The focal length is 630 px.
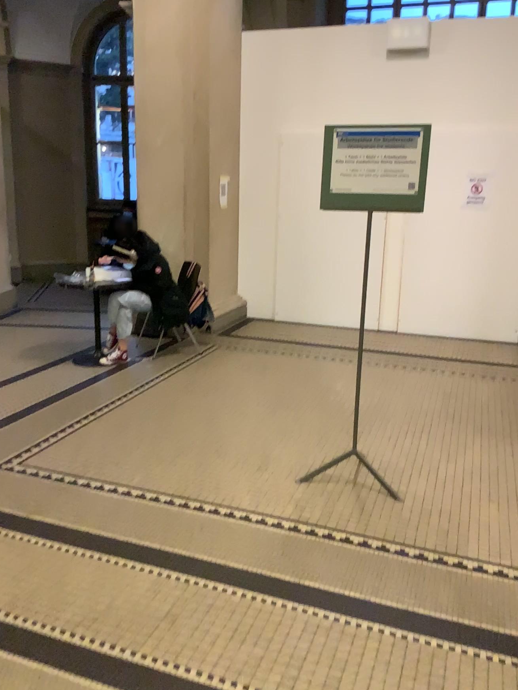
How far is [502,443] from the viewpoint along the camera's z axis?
3905mm

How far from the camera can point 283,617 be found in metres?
2.29

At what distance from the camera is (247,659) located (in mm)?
2108

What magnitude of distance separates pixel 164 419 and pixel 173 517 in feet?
4.25

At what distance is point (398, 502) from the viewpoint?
10.4 feet

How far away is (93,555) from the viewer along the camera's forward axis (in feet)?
8.63

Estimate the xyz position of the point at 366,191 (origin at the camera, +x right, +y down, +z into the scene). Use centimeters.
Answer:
(52, -74, 302)

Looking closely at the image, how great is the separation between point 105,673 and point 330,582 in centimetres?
92

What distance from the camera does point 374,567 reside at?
2618mm

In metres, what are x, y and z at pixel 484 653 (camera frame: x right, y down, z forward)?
(0.76, 1.03, 2.14)

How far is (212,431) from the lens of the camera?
401 cm

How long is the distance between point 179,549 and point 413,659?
104 cm

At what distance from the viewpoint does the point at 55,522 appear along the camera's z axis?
2.87 meters

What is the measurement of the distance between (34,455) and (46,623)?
148 centimetres

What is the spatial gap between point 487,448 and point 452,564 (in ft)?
4.32

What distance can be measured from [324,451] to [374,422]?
0.63 metres

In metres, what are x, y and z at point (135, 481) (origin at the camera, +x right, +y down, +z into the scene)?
(-0.64, 0.71, 3.29)

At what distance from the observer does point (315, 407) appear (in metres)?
4.49
